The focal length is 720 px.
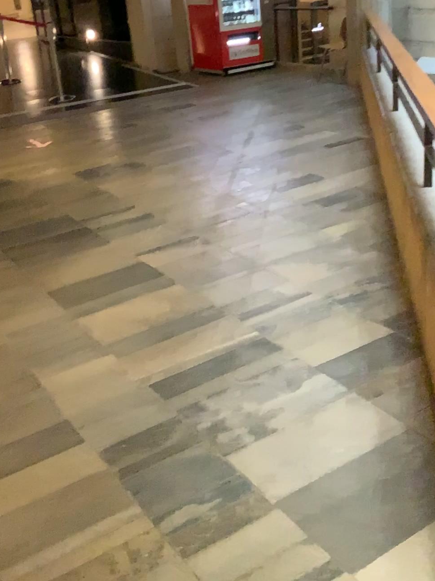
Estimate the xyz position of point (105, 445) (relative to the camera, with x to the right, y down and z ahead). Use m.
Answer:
(-0.40, 0.55, 2.62)

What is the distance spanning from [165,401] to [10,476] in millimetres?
635

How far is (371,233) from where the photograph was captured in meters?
4.22

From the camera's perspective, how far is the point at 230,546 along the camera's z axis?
212 cm

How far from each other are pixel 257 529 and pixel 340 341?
1.15 m

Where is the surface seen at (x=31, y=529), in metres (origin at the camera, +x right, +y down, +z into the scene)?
(-0.57, 0.73, 2.26)

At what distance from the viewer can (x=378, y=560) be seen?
2018 millimetres

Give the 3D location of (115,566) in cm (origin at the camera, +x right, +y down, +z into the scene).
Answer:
(-29, 78, 209)

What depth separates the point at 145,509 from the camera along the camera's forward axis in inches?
90.5

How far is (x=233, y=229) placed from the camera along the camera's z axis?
4475 mm

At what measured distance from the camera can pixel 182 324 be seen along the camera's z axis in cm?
341

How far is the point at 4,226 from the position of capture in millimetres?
4941

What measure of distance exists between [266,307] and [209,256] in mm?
752

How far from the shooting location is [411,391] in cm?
273

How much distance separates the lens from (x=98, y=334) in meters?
3.40

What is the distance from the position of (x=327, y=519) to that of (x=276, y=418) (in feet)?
1.79
